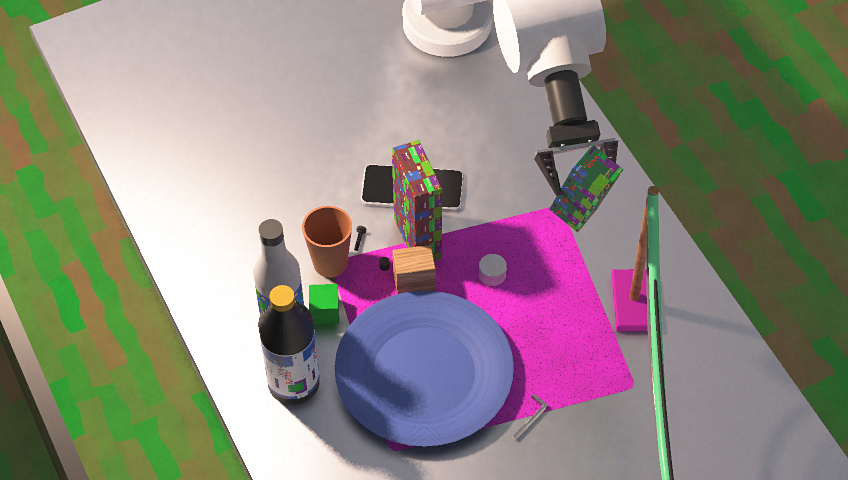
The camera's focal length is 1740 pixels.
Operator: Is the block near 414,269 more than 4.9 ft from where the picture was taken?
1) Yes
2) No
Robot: 1) Yes
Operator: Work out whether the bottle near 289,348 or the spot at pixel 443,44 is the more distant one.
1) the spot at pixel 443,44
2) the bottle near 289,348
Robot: 1) the spot at pixel 443,44
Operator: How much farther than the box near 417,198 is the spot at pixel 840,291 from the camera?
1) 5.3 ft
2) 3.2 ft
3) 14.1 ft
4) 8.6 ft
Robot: 2) 3.2 ft
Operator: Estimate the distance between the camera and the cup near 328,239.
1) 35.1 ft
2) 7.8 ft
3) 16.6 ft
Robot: 2) 7.8 ft
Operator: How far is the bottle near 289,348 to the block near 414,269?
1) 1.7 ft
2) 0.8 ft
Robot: 2) 0.8 ft
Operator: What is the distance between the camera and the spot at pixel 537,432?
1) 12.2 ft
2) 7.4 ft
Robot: 2) 7.4 ft
